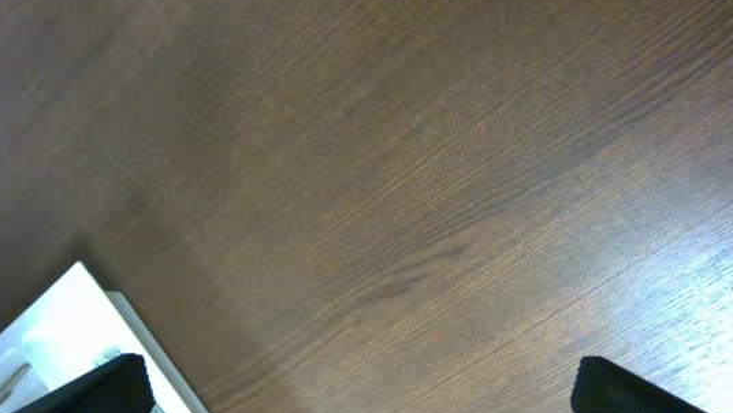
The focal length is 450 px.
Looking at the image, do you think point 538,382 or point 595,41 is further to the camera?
point 538,382

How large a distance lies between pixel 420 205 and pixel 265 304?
0.15 metres

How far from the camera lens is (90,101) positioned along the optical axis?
1.218 feet

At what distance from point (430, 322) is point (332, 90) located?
0.615 feet

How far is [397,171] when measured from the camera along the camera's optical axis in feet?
1.08

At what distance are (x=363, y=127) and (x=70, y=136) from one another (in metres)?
0.26

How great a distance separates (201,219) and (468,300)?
220 mm

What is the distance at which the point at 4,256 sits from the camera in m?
0.40

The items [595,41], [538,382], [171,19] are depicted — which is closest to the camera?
[595,41]

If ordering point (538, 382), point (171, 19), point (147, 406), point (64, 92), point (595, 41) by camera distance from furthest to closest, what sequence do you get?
point (64, 92)
point (171, 19)
point (538, 382)
point (595, 41)
point (147, 406)

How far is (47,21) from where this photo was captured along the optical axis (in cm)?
37.4

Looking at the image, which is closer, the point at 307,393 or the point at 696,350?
the point at 696,350

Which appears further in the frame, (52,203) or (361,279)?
(52,203)

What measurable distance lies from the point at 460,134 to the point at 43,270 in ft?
1.26

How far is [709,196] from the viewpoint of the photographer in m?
0.29

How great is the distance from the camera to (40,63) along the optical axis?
0.38 m

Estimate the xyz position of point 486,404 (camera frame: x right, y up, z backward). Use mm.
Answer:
(89, -147, -328)

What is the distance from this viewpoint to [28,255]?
394 millimetres

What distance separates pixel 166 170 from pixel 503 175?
0.27m

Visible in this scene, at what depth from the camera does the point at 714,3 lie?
0.28 metres

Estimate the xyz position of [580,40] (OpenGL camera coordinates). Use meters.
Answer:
(0.143, 0.111, -0.300)

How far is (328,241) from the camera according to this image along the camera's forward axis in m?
0.34

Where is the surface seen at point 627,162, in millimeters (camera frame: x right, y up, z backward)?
(174, 30, -300)
